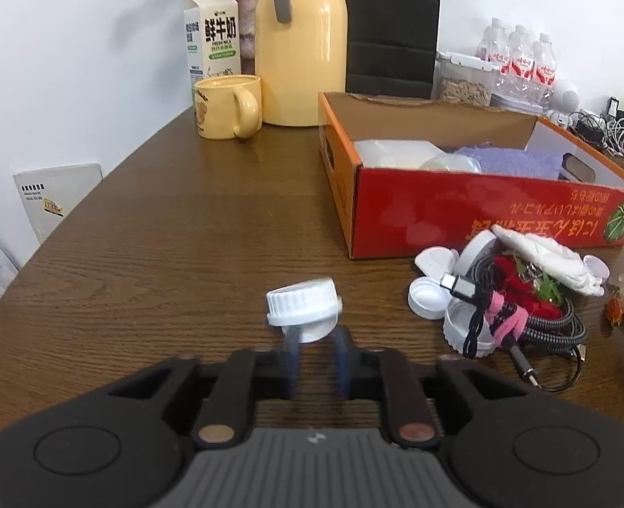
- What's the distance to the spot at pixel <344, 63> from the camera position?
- Roughly 0.460 m
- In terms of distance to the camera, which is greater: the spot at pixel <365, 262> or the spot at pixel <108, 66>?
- The spot at pixel <108, 66>
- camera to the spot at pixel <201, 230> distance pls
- Roughly 0.271 m
